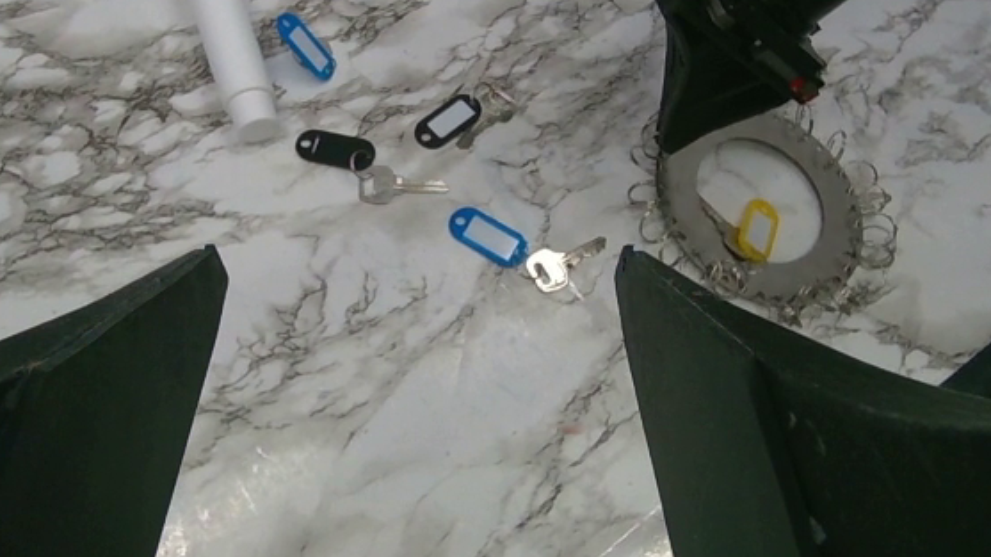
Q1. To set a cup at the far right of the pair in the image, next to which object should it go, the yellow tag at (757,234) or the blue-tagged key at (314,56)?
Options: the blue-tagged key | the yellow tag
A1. the yellow tag

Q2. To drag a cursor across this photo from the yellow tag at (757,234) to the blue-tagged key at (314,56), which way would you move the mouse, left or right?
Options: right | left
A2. left

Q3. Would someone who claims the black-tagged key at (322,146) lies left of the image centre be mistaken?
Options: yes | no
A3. no

